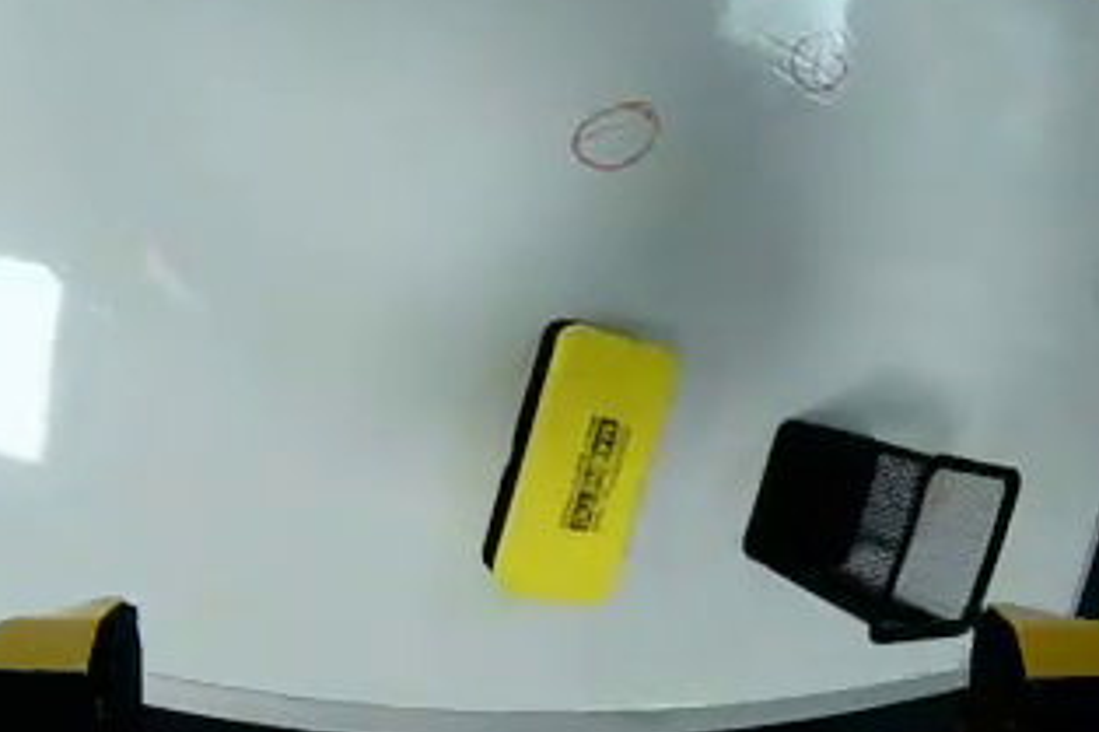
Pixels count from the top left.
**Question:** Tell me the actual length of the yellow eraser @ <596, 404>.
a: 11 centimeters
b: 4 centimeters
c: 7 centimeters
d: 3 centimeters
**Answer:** a

